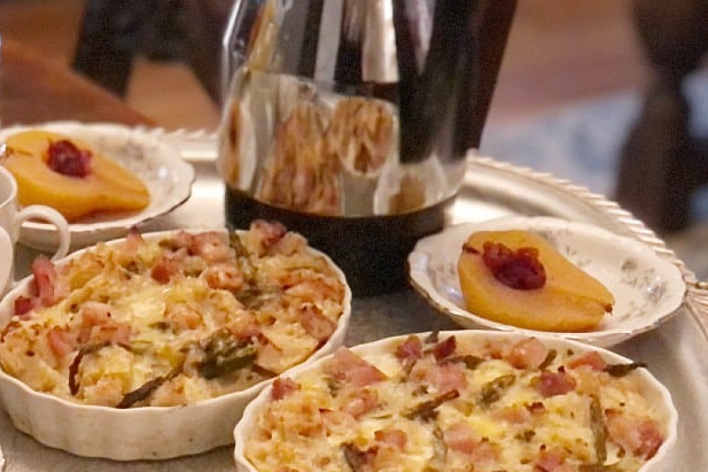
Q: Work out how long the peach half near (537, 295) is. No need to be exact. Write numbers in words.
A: Seventy-three millimetres
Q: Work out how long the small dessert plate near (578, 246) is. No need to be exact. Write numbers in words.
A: One hundred thirty-three millimetres
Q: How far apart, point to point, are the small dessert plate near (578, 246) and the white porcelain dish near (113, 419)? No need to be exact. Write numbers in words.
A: Two hundred ninety-seven millimetres
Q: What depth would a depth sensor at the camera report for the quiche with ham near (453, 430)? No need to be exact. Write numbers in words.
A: One thousand twenty-seven millimetres
